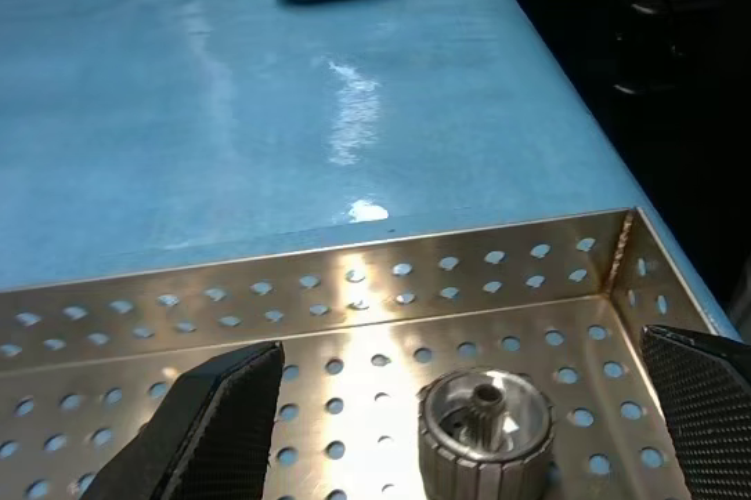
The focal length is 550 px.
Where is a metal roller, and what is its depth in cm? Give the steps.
Location: (484, 419)
Opposite edges: (419, 445), (552, 445)
Size in the image = 552 - 419 = 133 px
Physical size ≈ 3.6 cm
Distance from the camera = focal length × physical size / size in the image = 550 × 3.6 / 133 = 14.9 cm
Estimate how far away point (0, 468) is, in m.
0.180
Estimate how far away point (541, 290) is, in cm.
20.4
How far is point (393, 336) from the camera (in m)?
0.201
